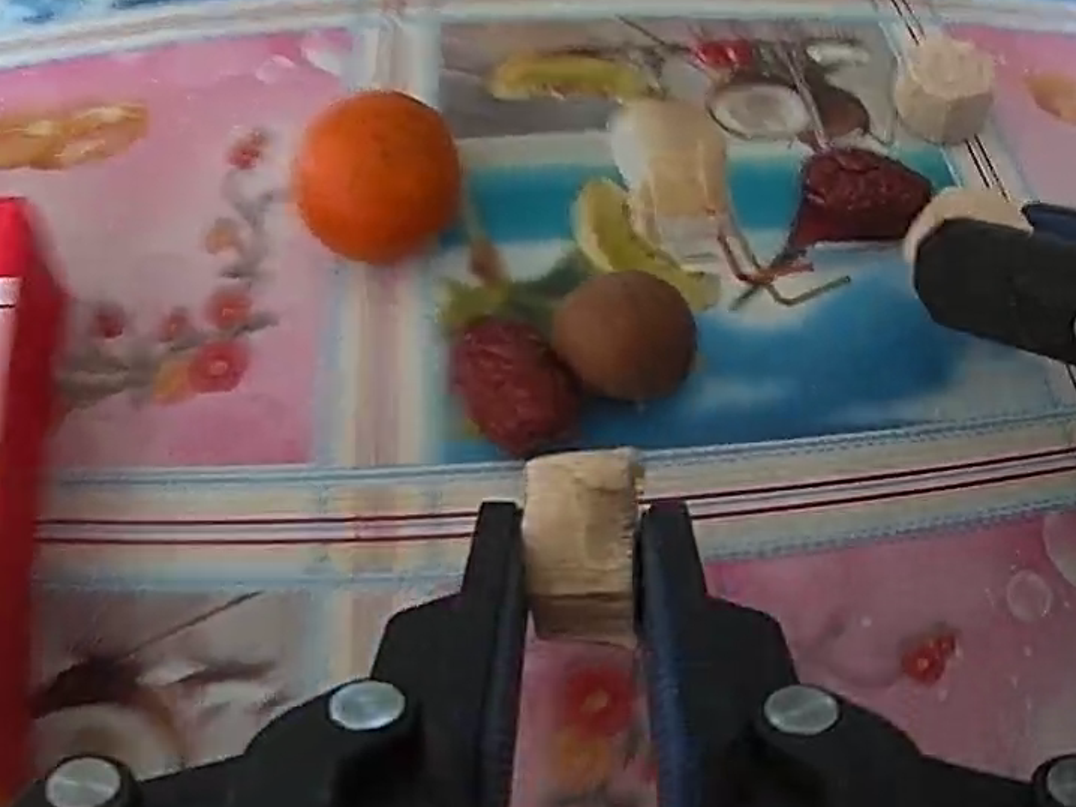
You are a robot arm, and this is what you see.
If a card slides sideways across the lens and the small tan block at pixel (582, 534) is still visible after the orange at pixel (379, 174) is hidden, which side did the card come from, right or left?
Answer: left
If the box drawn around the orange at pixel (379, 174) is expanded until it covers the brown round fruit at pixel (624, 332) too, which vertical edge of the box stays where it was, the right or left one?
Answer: left
